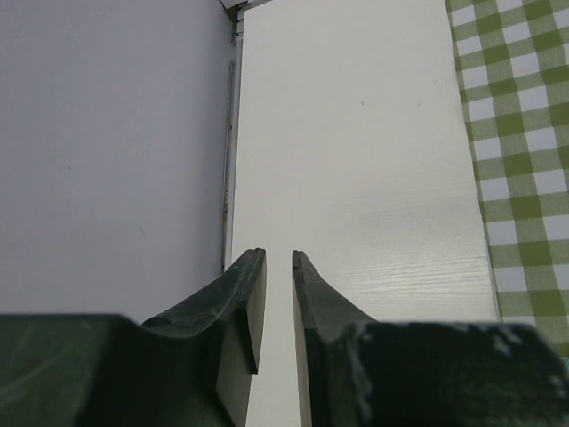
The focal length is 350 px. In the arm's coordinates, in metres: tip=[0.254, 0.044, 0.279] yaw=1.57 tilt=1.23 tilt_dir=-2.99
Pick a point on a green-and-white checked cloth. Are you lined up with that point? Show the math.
Green-and-white checked cloth: pixel (510, 44)
Spot straight below the gripper: (384, 300)
Gap right in the image ≈ 0.166 m
Gap up in the image ≈ 0.287 m
Image right, in the arm's axes = (cos(yaw), sin(yaw)) = (cos(1.57), sin(1.57)) = (0.001, 1.000)
Image up, in the arm's axes = (-sin(yaw), cos(yaw)) = (-1.000, 0.001)
Move = gap right * image right + gap up * image up = 0.166 * (0.001, 1.000) + 0.287 * (-1.000, 0.001) = (-0.287, 0.166) m
New position = tip + move = (0.254, 0.044) + (-0.287, 0.166) = (-0.033, 0.210) m
Length of the move = sqrt((-0.287)^2 + 0.166^2) = 0.332 m
Lined up (within 0.02 m)? 0.332 >= 0.02, so no
